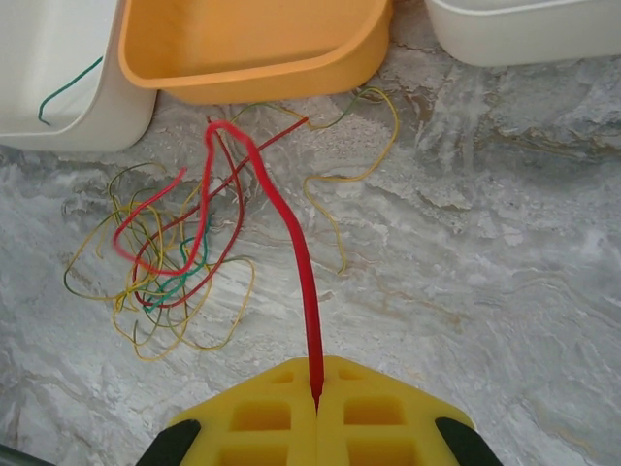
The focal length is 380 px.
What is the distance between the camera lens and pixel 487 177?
0.270 meters

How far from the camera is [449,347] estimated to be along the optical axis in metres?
0.263

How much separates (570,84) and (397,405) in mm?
283

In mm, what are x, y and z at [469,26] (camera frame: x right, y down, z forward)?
(96, -126, 229)

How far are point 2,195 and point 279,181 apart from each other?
0.418 meters

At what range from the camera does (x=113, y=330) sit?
1.272ft

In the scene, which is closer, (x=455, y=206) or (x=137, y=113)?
(x=455, y=206)

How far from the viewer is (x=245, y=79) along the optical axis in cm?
28.0

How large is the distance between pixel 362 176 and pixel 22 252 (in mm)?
435

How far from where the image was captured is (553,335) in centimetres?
24.1

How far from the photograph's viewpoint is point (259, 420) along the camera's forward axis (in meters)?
0.073

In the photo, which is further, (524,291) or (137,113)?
(137,113)

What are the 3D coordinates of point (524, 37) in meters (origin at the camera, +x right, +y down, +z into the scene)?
(0.130, -0.120, 0.229)

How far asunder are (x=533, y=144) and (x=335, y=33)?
19.0 centimetres

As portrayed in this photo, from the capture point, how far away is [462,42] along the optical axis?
0.822 feet

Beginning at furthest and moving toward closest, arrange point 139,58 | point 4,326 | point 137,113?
point 4,326 > point 137,113 > point 139,58

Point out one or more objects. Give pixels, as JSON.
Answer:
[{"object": "red cable", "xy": [304, 254]}]

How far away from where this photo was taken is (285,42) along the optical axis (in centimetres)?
35.3
